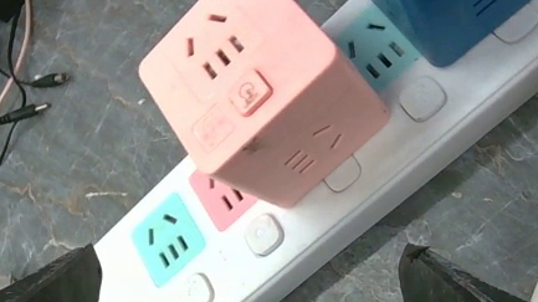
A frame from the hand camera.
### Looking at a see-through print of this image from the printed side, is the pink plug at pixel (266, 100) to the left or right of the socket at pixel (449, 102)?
left

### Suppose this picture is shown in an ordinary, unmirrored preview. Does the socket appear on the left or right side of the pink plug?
right

